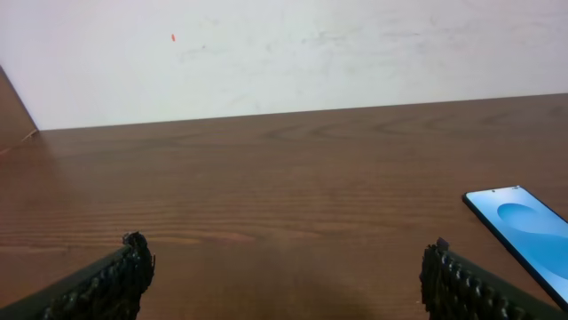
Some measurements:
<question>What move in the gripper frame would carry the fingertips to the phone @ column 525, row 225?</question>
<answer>right: 25.5 cm, down: 12.3 cm and forward: 17.1 cm</answer>
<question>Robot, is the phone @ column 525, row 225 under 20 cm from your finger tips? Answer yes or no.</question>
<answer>no</answer>
